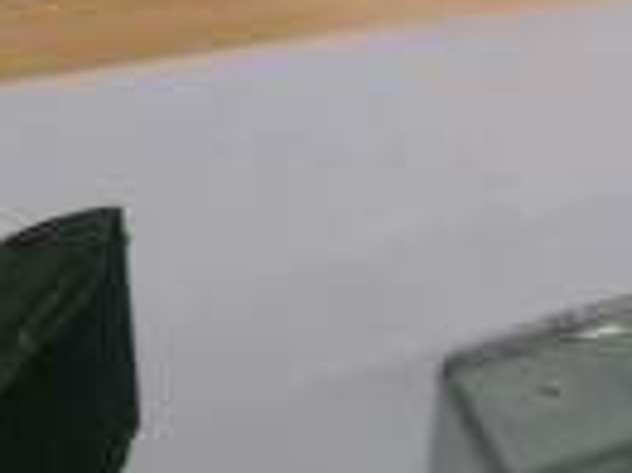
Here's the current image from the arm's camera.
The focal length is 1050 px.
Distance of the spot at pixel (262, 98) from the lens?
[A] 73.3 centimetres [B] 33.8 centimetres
[B] 33.8 centimetres
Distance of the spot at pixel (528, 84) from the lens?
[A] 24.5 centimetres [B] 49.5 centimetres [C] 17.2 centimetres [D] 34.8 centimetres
[D] 34.8 centimetres
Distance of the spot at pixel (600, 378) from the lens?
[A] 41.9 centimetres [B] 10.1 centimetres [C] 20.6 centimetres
[C] 20.6 centimetres
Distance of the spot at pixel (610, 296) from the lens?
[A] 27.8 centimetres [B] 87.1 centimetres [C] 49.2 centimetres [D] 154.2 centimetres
[A] 27.8 centimetres
